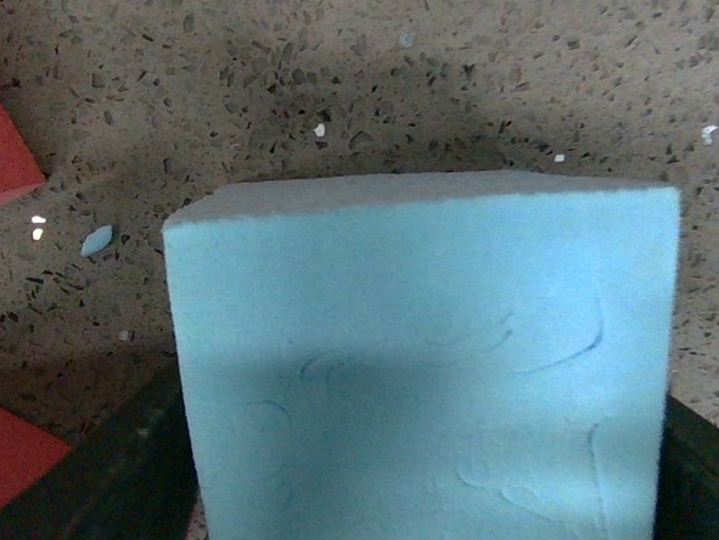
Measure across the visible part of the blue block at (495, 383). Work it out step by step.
Real size ≈ 5.7 cm
Edge pixels: (184, 383), (666, 383)
Apparent size = 666 - 184 = 482 px
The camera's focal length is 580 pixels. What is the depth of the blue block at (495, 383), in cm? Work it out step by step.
Depth = focal length · real size / apparent size = 580 · 5.7 / 482 = 6.9 cm
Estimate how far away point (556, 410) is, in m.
0.07
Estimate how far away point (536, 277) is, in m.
0.07
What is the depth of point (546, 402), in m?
0.07
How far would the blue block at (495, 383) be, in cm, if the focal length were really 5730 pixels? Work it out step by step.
Depth = focal length · real size / apparent size = 5730 · 5.7 / 482 = 67.8 cm
